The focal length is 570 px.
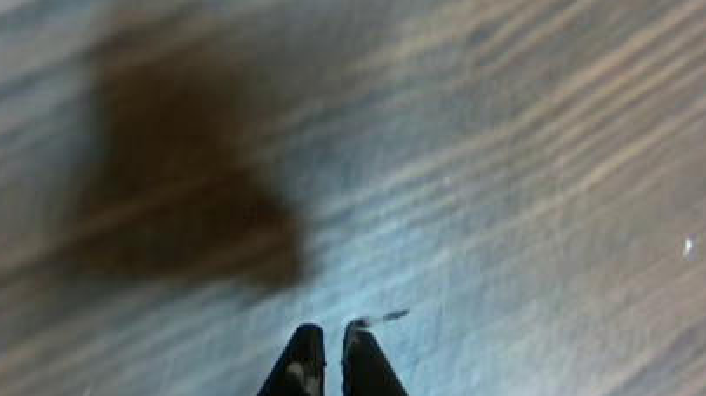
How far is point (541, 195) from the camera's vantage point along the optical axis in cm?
11.8

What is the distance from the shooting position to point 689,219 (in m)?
0.129

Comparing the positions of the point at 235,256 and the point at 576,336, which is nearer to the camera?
the point at 235,256

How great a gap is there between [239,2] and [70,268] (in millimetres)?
55

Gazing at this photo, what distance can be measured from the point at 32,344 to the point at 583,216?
0.365ft

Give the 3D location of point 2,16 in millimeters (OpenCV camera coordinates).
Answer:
(-55, -28, 85)

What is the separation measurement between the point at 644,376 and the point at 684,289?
0.023 metres

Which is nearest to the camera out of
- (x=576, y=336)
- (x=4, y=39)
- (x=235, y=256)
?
(x=4, y=39)

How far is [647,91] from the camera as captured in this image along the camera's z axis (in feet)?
0.382

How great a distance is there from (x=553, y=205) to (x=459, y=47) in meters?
0.040

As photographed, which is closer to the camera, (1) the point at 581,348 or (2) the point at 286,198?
(2) the point at 286,198

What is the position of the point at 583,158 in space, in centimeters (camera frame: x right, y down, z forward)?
(4.8, -0.8, 11.8)

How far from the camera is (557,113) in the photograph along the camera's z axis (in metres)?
0.113

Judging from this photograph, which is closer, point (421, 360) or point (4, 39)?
point (4, 39)

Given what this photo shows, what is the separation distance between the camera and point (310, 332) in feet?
0.302

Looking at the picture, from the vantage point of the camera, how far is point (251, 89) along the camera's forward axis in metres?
0.097

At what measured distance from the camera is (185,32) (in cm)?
9.2

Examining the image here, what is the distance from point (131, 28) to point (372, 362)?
64 mm

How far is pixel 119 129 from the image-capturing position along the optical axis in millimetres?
94

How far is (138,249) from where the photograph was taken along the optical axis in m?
0.101

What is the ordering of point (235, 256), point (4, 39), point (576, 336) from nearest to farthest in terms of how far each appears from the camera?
point (4, 39)
point (235, 256)
point (576, 336)

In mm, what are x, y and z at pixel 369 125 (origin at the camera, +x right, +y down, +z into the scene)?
(3, -13, 105)
